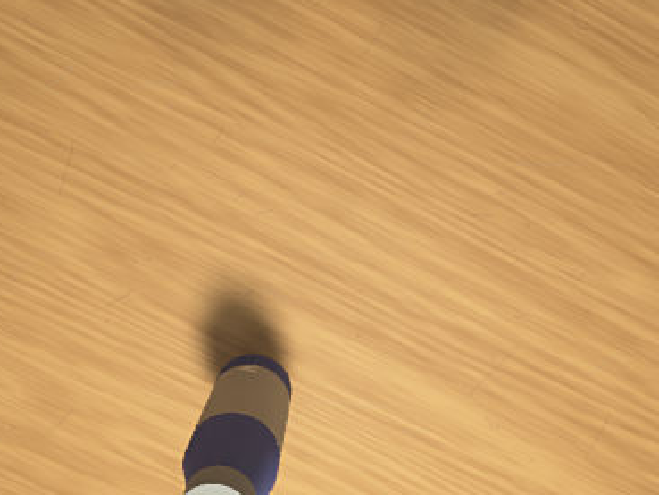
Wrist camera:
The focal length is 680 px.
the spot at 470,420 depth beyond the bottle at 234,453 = 3.8 inches
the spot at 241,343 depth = 14.5 inches
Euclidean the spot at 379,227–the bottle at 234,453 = 5.4 inches
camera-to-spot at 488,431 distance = 14.8 inches
